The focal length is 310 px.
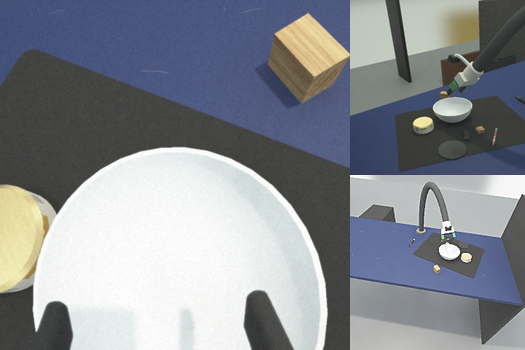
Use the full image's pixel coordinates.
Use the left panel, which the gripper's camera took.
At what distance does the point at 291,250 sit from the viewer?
0.642ft

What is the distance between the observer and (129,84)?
297 mm

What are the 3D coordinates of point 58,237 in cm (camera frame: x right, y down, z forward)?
(-7.9, 4.2, 20.8)

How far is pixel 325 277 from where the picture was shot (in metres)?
0.23

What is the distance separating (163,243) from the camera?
24.5cm

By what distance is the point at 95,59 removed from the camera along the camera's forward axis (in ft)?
1.02

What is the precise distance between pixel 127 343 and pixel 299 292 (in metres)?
0.12

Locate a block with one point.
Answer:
(306, 57)

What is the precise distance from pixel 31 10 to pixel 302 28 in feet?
0.94

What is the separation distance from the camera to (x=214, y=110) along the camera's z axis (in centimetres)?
27.6

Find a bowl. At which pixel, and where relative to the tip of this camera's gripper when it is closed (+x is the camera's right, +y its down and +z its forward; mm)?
(178, 256), offset (9, 10, 122)

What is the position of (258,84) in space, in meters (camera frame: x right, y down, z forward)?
(0.072, -0.078, 0.277)

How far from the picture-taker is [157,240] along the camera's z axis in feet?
0.81

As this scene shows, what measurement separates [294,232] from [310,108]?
0.12 m

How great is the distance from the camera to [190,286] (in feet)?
0.76
